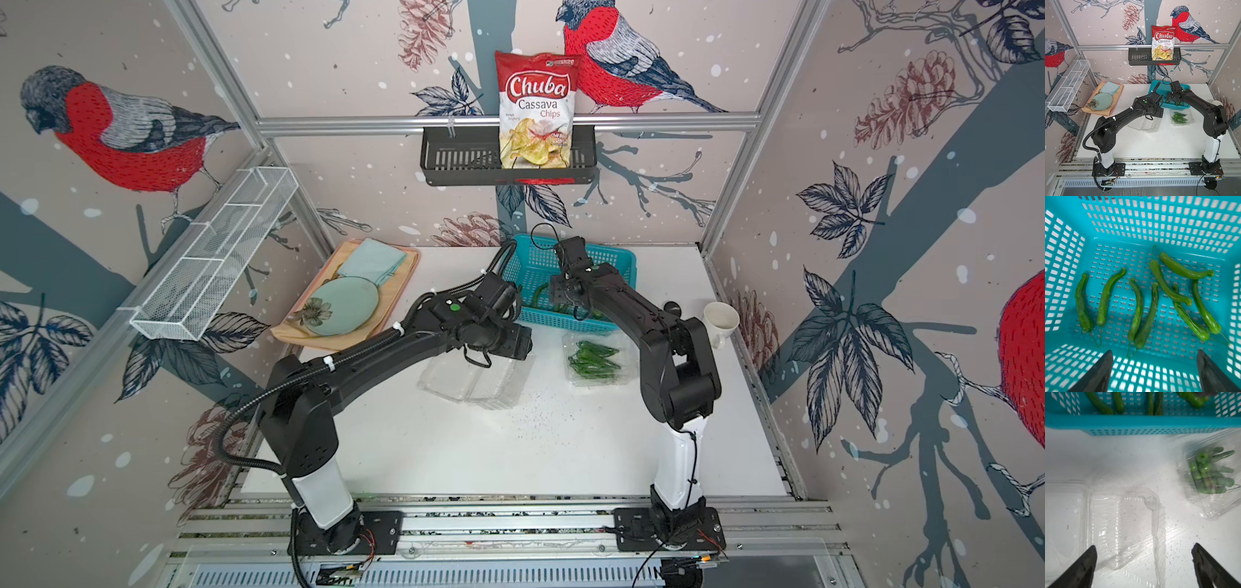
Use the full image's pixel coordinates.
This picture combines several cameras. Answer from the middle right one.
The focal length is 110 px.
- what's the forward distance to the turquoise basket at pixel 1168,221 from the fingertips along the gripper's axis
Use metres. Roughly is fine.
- About 0.14 m.
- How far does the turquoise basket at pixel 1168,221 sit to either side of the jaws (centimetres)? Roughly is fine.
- I'd say 2 cm to the right.
